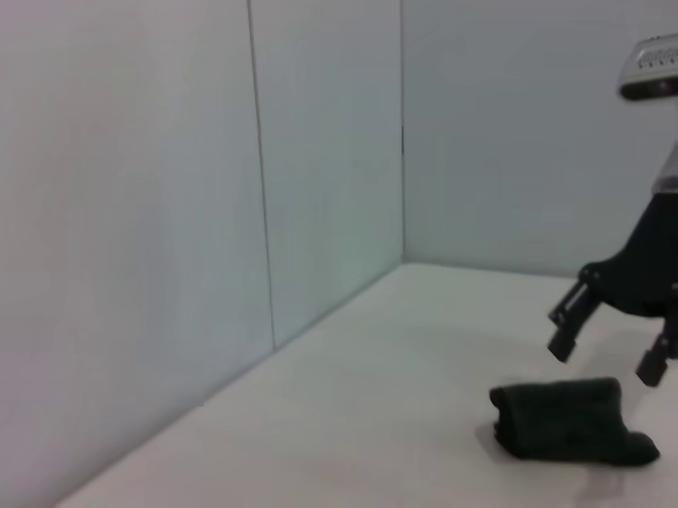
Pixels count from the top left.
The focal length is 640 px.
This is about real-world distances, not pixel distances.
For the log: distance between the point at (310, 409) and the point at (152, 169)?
26.3 cm

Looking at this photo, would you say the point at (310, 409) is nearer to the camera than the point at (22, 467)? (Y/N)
N

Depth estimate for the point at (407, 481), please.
50.4 cm

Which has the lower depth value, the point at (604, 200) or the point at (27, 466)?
the point at (27, 466)

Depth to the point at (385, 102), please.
93.2 cm

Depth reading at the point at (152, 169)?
54.2 cm

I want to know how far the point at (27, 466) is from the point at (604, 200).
76.6 cm

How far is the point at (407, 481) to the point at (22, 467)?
28.4 cm

